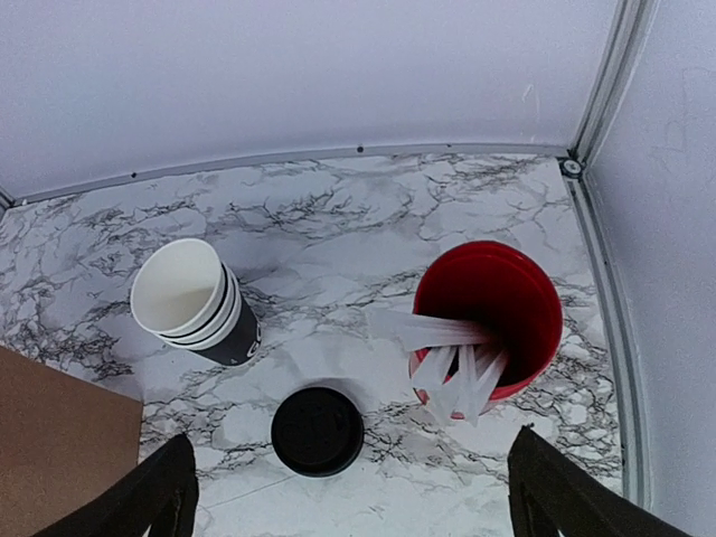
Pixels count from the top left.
Need depth of pixel (433, 162) from the camera.
20.0 inches.
From the camera, how far is pixel (134, 458)?
14.0 inches.
Depth estimate for pixel (490, 359), please.
10.5 inches.
How far is pixel (103, 40) from where the picture was taken?
15.1 inches.
How far is pixel (35, 383) from where the picture was taken?
9.5 inches.
Say the depth of pixel (549, 267).
16.1 inches.
Range to pixel (171, 300)?
13.0 inches.
